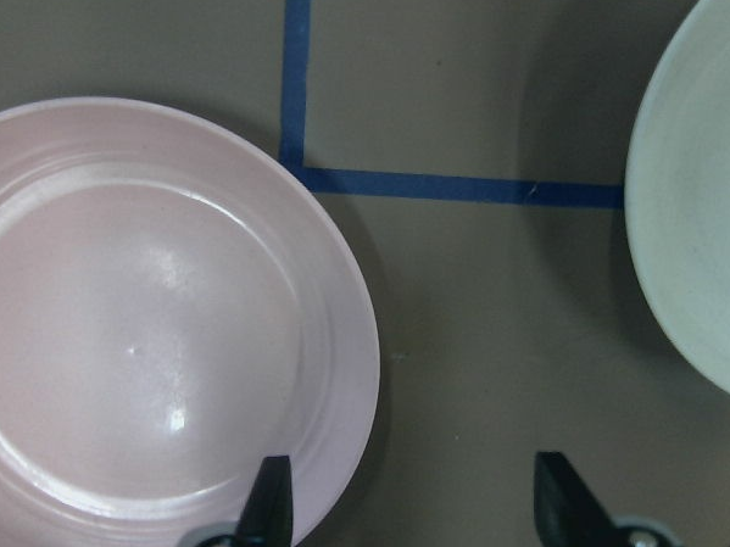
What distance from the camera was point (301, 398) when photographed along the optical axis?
245 mm

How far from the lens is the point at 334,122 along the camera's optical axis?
0.227m

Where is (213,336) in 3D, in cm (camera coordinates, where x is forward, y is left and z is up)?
(23.9, 6.4, -2.7)

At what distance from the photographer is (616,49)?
0.227 meters

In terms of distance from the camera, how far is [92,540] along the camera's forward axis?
9.48 inches

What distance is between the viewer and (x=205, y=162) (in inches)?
8.41

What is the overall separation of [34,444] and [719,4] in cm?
32.0

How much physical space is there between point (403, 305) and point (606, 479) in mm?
128

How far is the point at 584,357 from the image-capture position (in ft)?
0.822

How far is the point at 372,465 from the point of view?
25.5 centimetres

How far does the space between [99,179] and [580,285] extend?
0.202 m

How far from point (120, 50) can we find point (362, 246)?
0.121 m

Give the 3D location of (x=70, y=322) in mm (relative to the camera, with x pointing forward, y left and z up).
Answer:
(233, 121, -20)

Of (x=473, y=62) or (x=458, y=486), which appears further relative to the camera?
(x=458, y=486)

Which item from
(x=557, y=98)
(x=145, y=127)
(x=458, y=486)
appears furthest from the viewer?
(x=458, y=486)

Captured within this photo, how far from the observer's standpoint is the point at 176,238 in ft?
0.757

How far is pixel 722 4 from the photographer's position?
0.670ft

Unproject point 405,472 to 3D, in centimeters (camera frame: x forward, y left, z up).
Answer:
(25.7, -1.8, -9.0)

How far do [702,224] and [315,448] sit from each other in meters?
0.187

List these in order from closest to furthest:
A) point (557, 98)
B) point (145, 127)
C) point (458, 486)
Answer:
point (145, 127)
point (557, 98)
point (458, 486)

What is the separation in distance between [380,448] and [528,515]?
0.256 feet

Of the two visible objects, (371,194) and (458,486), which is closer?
(371,194)

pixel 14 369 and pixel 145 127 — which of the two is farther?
pixel 14 369
